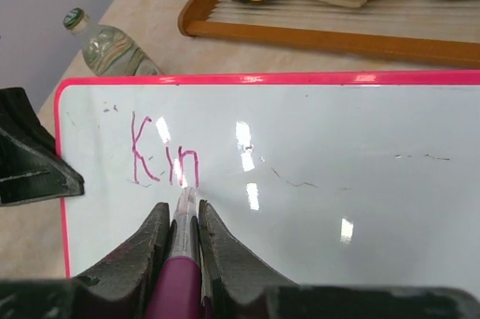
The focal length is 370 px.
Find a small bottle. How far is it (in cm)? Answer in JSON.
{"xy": [112, 53], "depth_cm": 43.9}
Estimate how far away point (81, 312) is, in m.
0.038
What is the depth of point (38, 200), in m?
0.313
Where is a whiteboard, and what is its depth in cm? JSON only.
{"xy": [358, 183], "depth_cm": 16.6}
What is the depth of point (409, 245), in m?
0.155
